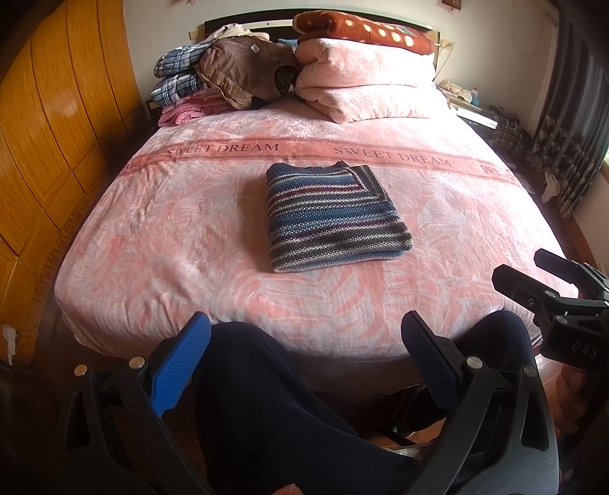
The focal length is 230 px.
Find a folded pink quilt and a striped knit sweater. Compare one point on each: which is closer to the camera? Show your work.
Folded pink quilt: at (365, 76), depth ≈ 68.7 cm
Striped knit sweater: at (335, 217), depth ≈ 43.6 cm
Depths: 43.6 < 68.7
Closer to the camera: striped knit sweater
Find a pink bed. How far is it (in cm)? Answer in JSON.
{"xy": [171, 236], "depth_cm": 48.1}
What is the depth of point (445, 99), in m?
1.272
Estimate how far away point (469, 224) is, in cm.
51.2
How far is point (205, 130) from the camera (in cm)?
80.7
